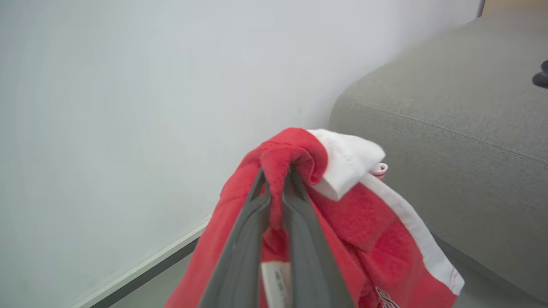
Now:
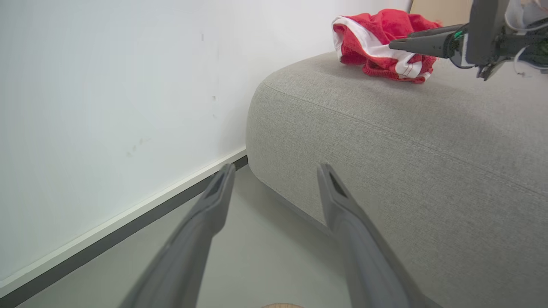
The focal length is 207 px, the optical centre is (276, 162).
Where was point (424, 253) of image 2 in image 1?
[492, 235]
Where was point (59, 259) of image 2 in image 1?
[197, 229]
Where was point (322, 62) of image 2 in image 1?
[393, 74]
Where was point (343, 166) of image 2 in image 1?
[416, 162]
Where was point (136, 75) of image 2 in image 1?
[249, 101]
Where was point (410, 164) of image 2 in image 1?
[476, 159]
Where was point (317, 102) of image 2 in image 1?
[391, 111]
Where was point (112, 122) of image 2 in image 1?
[234, 135]
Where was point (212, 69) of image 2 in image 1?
[298, 89]
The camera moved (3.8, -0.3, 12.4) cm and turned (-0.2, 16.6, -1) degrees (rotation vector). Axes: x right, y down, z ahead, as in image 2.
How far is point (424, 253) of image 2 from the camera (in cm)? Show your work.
In image 1: (492, 235)
Lens distortion: too large to triangulate
Depth by eye ≈ 27.9 cm
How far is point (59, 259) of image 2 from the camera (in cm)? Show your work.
In image 1: (197, 229)
Lens distortion: too large to triangulate
Depth by eye ≈ 36.9 cm
